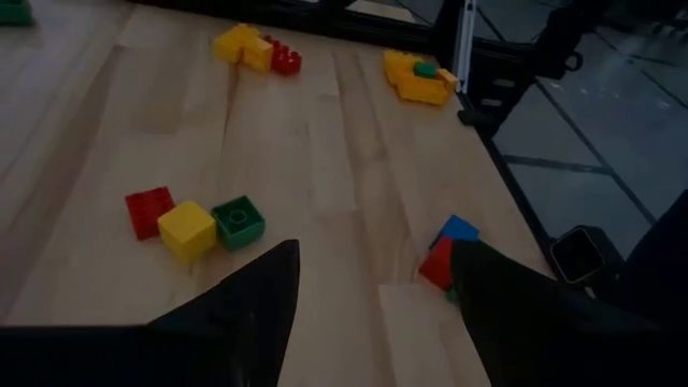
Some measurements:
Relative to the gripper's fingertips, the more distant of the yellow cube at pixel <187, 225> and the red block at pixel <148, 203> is the red block.
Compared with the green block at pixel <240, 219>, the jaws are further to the right in the image.
